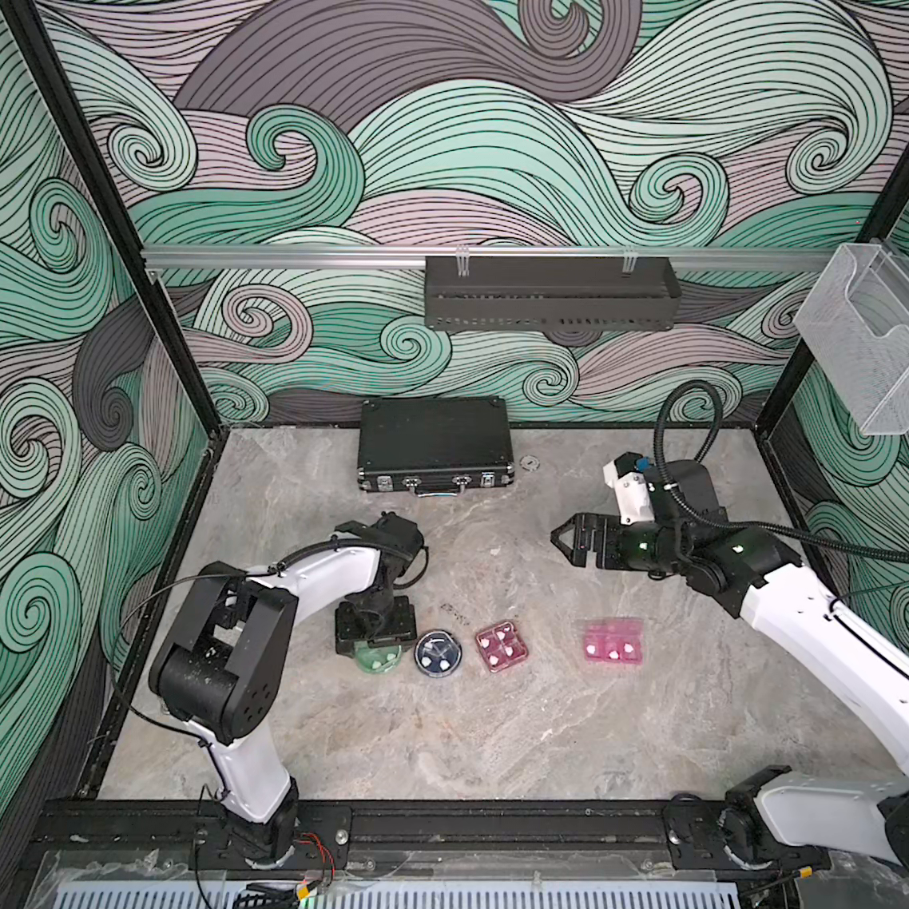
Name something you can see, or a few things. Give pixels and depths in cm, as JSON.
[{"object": "round dark blue pillbox", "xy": [437, 652], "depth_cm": 90.1}, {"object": "dark pink square pillbox", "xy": [501, 645], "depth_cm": 91.0}, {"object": "black hard carrying case", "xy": [446, 448], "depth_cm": 113.1}]
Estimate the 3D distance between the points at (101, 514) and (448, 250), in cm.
69.6
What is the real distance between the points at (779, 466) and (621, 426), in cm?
34.0
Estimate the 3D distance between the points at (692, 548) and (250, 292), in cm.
86.2
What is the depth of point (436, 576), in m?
1.01
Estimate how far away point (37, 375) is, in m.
0.77
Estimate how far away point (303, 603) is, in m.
0.55
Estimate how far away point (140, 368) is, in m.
1.01
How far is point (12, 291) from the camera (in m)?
0.73
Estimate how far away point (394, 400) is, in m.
1.21
